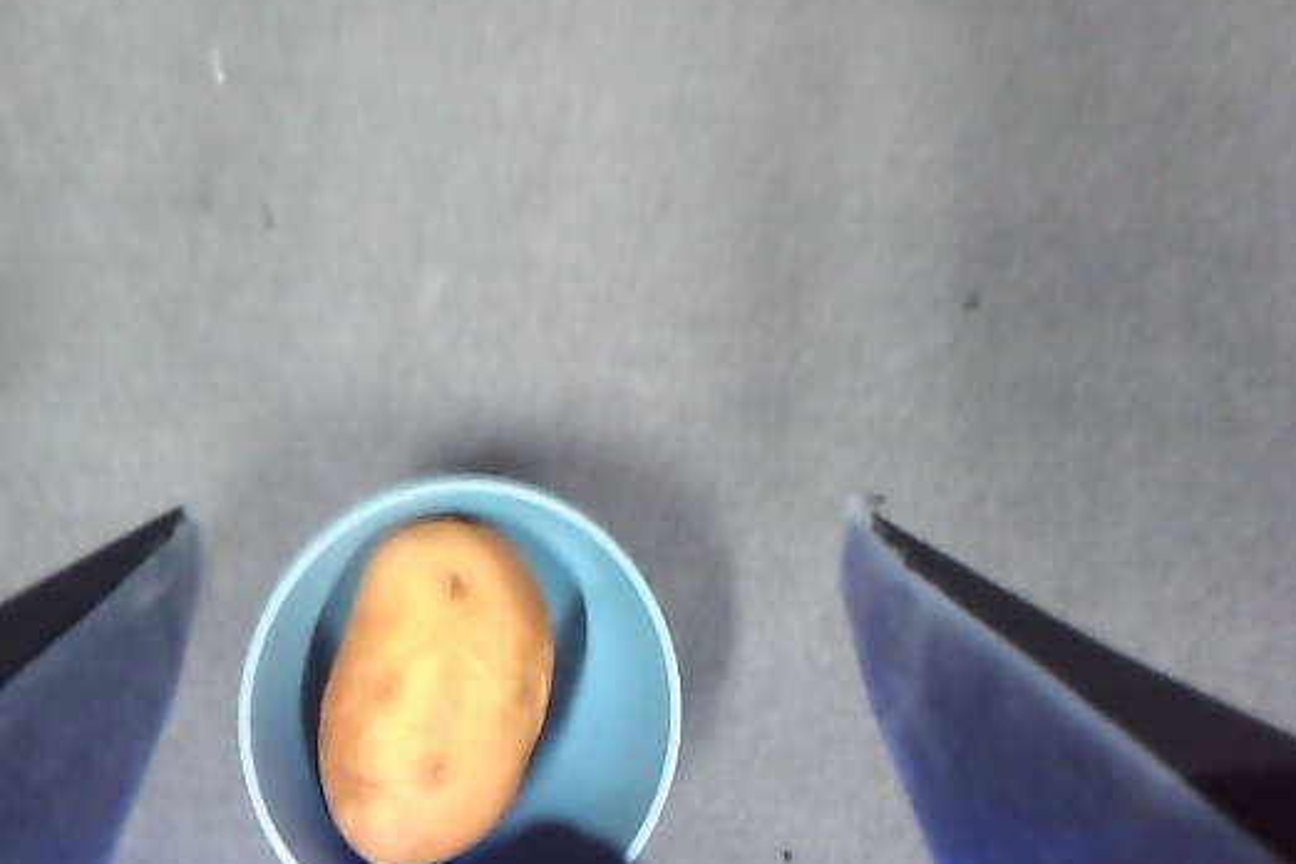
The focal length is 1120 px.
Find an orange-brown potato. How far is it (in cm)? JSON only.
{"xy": [440, 688], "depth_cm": 29.6}
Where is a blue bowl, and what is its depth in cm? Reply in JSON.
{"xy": [624, 718], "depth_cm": 32.3}
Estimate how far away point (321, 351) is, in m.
0.394
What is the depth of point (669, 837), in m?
0.343
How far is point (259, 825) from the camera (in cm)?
35.1
